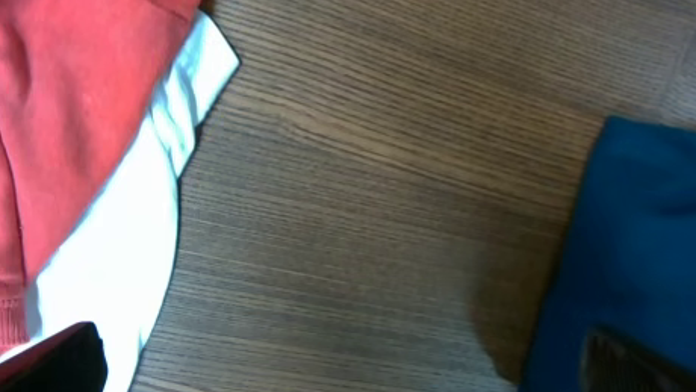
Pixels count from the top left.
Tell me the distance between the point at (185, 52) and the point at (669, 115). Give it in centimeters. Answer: Looks like 21.3 centimeters.
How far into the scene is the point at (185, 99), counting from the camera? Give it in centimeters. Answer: Close to 18.4 centimeters.
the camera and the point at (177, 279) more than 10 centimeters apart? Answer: Yes
